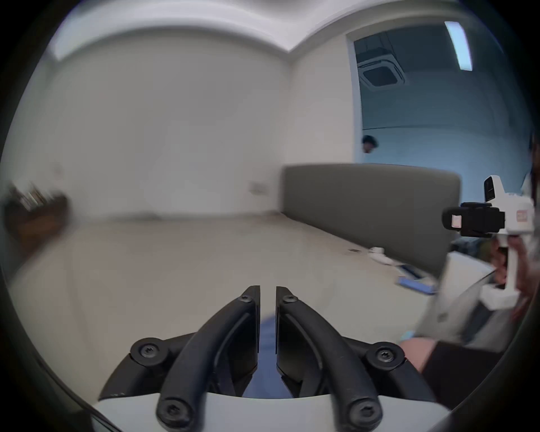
Operator: Range to the spot at [156, 189]? [mm]
Robot: Roughly 1133 millimeters from the viewpoint.
Operator: Please estimate how far the spot at [246, 241] lies from the spot at [375, 105]. [mm]
Robot: About 4832 millimeters, straight-line.
Operator: the spot at [233, 77] vs the spot at [375, 105], which is further away
Robot: The spot at [375, 105] is further.
Operator: Is the spot at [248, 158] or the spot at [159, 216] the nearer one?
Robot: The spot at [159, 216] is in front.
Operator: Is the spot at [246, 241] less than 300 millimeters out from the lens?
Robot: no
Operator: What's the camera depth reading for the spot at [411, 220]? [mm]
Robot: It's 589 millimeters away.
Operator: I need the actual distance from the spot at [248, 158] to the spot at [233, 77], not the on-screen one. [mm]
Robot: approx 851 millimeters
